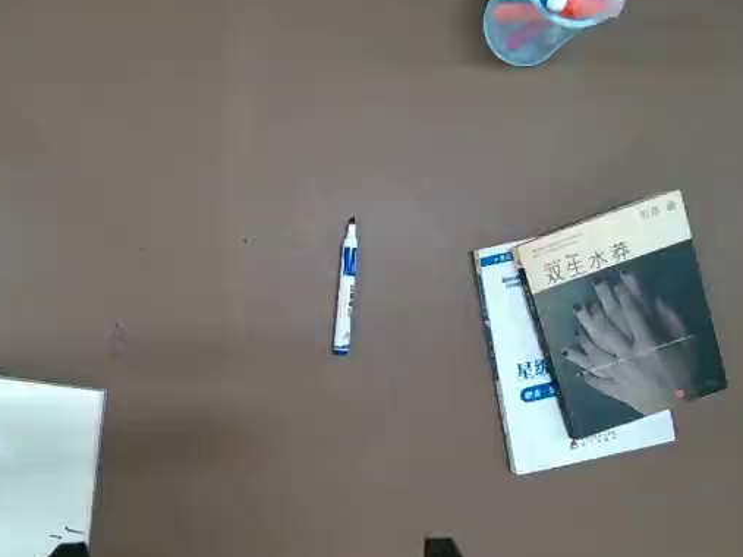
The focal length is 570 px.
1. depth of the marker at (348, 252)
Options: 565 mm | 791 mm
565 mm
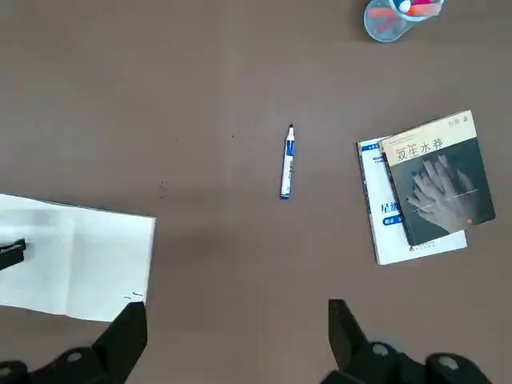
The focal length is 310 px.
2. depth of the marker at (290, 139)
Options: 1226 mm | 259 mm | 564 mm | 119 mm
564 mm
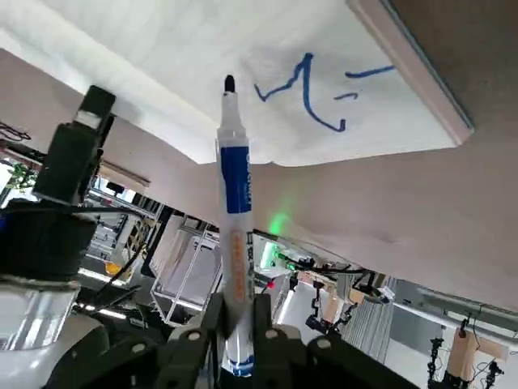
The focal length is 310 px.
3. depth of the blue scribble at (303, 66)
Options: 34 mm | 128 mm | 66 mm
128 mm
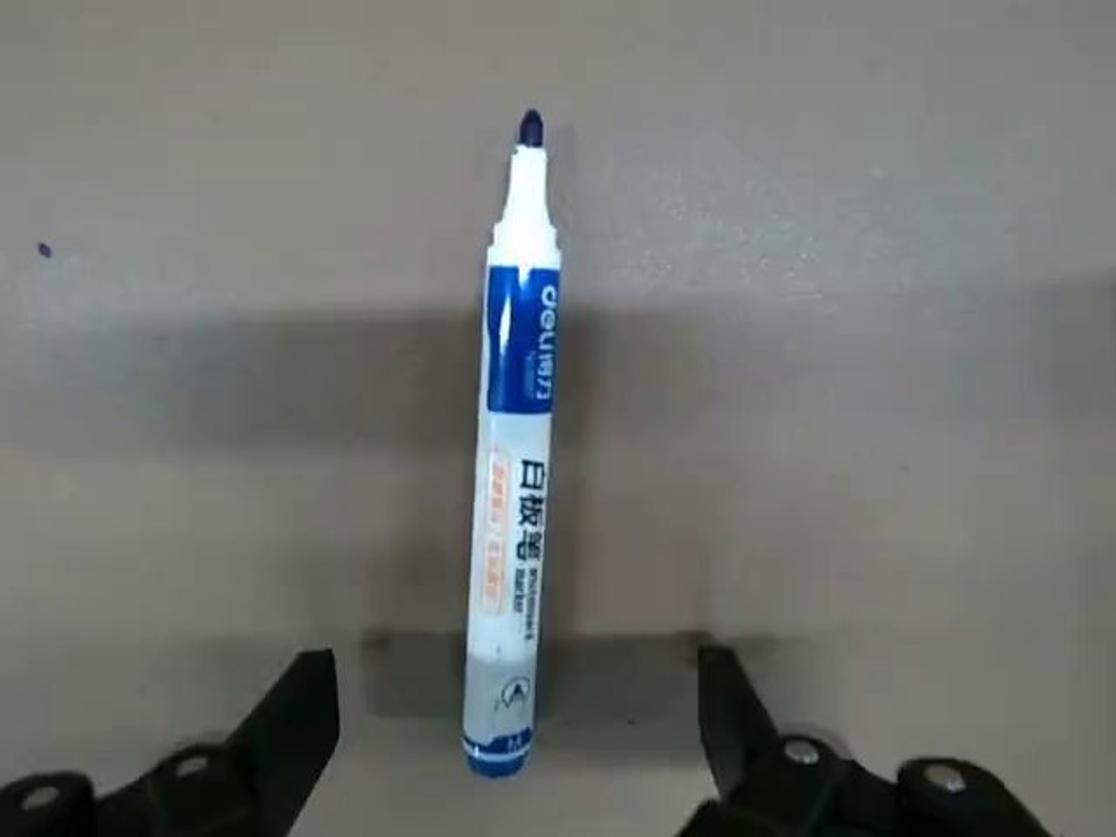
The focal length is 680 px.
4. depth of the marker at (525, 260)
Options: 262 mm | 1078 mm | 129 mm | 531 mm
129 mm
